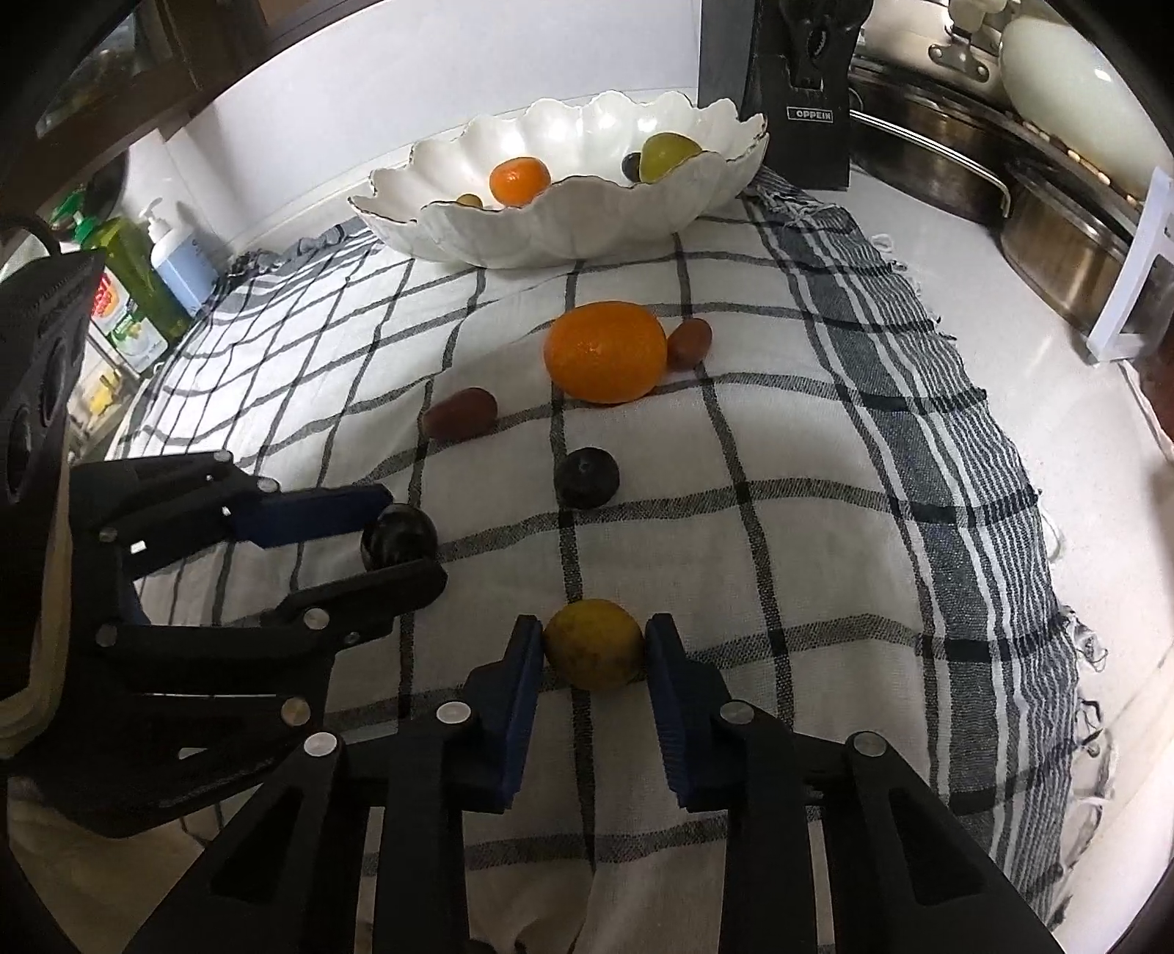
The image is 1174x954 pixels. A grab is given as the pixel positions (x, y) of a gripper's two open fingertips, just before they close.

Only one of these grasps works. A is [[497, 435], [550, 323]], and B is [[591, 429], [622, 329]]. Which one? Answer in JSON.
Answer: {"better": "B", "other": "slips"}

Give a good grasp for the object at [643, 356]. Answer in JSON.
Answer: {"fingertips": [[527, 422], [679, 333]]}

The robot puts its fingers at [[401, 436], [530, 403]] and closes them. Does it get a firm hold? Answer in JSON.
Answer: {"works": true}

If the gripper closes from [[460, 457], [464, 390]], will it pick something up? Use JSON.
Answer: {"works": true}

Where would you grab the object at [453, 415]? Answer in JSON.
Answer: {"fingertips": [[462, 382], [464, 470]]}

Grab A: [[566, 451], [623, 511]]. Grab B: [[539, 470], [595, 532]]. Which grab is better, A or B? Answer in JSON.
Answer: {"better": "A", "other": "slips"}

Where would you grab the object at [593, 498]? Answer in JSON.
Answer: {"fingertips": [[586, 533], [587, 439]]}

